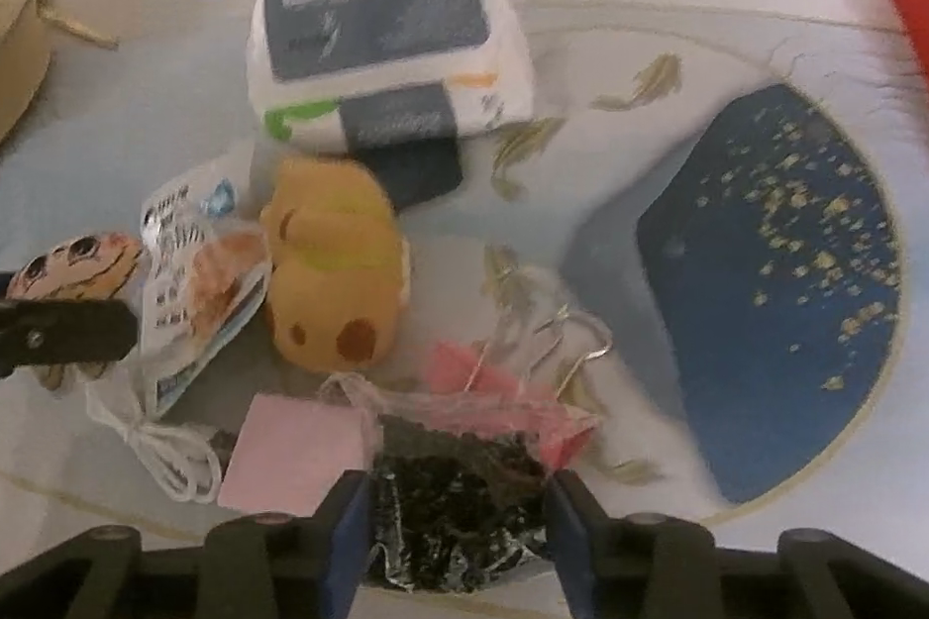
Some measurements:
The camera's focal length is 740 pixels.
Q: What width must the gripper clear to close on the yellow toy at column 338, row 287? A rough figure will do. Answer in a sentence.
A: A grasp on the yellow toy at column 338, row 287 requires a jaw opening of about 4 centimeters.
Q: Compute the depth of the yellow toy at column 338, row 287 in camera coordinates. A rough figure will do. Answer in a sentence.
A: Relative to the camera, the yellow toy at column 338, row 287 sits at a depth of 23 centimeters.
